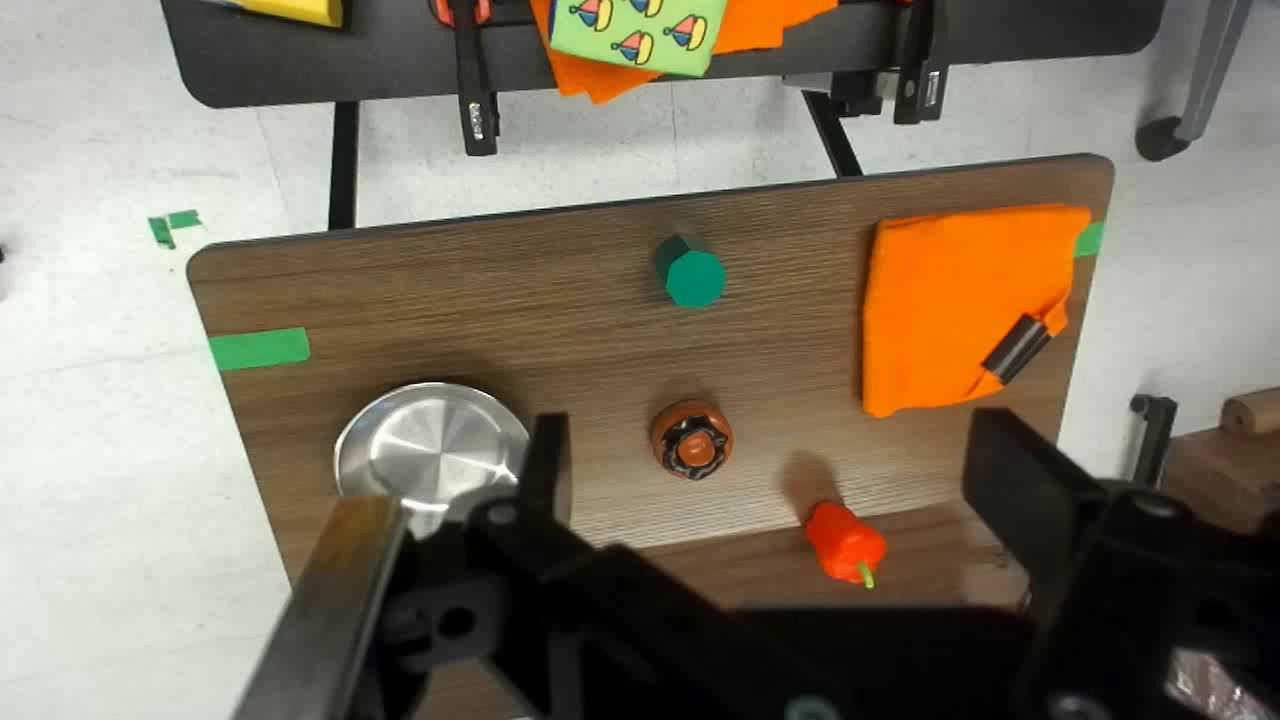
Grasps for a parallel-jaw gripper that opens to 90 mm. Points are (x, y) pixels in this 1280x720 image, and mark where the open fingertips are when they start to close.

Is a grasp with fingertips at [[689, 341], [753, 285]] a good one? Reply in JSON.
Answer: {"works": false, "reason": "misses"}

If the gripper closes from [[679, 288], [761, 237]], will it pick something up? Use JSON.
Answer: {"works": false, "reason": "finger_hits_object"}

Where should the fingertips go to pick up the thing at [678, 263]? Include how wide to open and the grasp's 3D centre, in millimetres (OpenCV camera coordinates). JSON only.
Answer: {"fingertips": [[651, 294], [720, 239]], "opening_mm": 60, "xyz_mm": [29, -65, 500]}

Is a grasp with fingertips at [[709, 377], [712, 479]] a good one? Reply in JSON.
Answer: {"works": true}

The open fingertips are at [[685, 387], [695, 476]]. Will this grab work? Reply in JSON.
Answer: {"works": true}

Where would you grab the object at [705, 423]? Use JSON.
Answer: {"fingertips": [[639, 455], [735, 410]]}

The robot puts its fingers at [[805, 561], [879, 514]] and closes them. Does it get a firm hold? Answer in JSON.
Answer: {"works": true}

